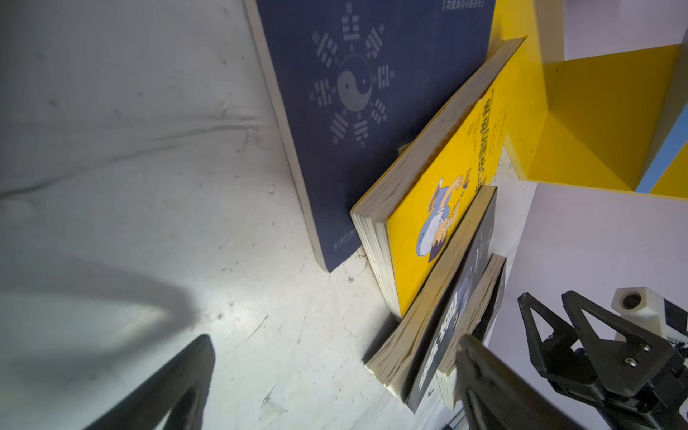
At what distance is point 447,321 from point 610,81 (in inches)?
17.18

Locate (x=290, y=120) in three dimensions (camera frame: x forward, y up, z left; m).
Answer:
(0.103, 0.036, 0.020)

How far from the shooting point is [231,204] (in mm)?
104

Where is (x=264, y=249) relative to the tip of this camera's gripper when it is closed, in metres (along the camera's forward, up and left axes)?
(0.025, 0.034, 0.035)

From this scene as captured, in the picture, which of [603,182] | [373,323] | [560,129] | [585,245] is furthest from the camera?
[585,245]

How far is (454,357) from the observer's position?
0.330 meters

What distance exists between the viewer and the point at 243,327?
120 mm

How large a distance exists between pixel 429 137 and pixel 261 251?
0.387 feet

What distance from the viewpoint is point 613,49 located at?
0.446 meters

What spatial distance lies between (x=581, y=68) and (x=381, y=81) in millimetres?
484

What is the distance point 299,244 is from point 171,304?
6.0 cm

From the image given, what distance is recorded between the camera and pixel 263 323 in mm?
128

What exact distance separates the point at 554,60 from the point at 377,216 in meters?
0.458

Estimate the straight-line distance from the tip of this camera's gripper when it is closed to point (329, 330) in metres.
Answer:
0.075

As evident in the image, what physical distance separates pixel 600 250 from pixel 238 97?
29.03 inches

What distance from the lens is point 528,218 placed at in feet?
1.982

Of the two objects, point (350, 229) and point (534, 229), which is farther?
point (534, 229)

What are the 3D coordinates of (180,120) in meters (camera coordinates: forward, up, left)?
(0.086, 0.030, 0.056)

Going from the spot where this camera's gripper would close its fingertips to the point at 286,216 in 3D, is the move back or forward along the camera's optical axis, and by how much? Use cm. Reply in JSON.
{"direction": "forward", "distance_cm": 3.0}

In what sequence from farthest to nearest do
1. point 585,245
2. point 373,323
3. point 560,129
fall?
point 585,245 → point 560,129 → point 373,323

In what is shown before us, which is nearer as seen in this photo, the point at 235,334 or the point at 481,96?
the point at 235,334

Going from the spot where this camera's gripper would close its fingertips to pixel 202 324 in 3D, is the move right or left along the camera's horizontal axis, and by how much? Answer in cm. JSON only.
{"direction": "left", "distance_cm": 5.9}

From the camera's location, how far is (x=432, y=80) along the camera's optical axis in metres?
0.158

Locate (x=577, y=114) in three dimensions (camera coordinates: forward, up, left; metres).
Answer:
(0.391, 0.148, -0.387)

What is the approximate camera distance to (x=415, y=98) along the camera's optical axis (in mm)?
153

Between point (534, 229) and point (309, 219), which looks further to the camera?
point (534, 229)

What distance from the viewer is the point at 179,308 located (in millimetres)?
99
